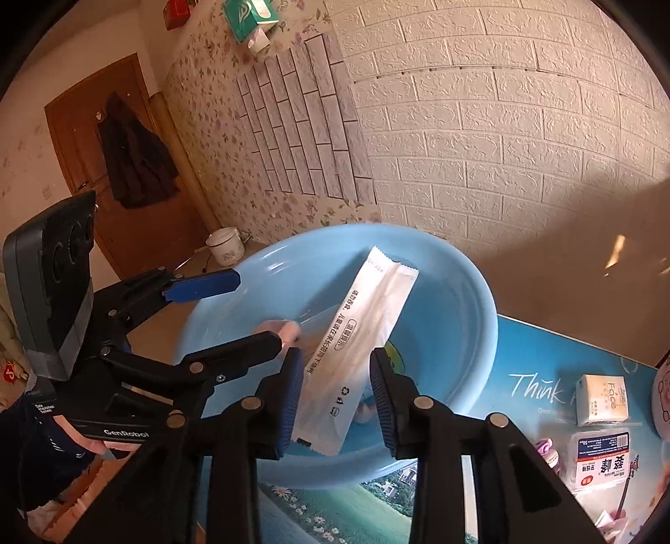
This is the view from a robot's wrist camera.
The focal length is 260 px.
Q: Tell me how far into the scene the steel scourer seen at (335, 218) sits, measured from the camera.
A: This photo doesn't show any steel scourer.
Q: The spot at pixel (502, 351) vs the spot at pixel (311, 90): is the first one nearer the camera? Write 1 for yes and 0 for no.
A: 1
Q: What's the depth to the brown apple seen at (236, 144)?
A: The camera can't see the brown apple from here.
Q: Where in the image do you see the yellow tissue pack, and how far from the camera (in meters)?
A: I can't spot any yellow tissue pack.
